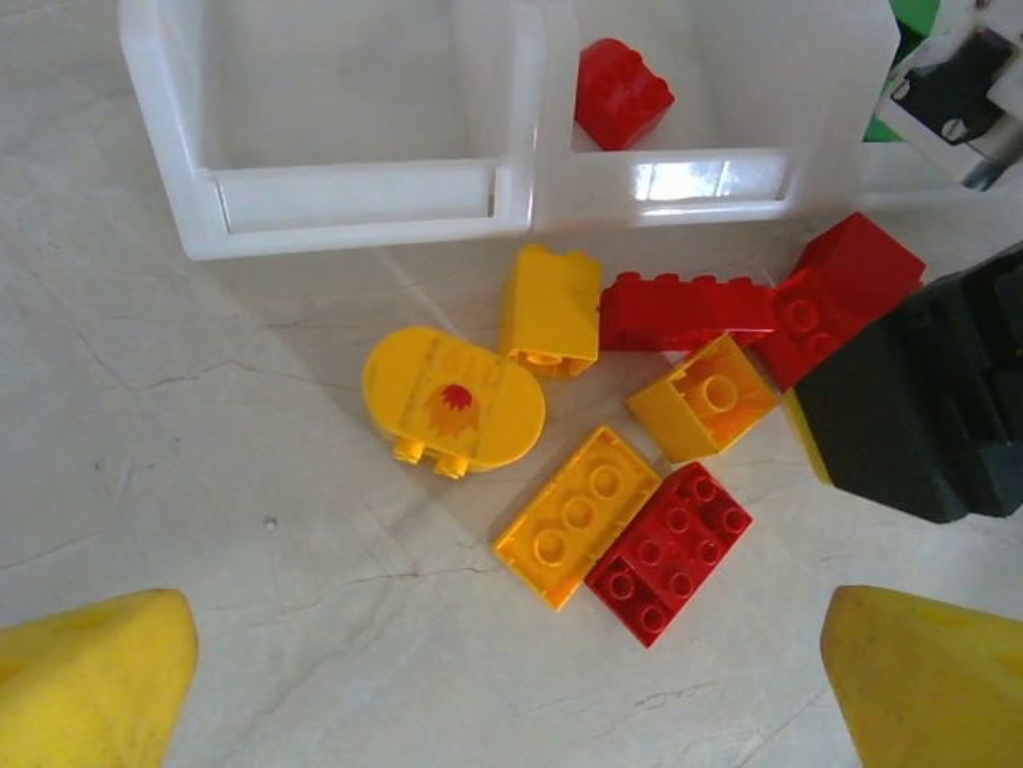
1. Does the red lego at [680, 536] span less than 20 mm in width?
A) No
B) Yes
A
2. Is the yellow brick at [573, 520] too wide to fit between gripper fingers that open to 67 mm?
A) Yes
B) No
B
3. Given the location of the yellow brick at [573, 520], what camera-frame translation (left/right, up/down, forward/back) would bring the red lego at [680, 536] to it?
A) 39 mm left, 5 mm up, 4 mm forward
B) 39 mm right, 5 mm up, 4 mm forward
A
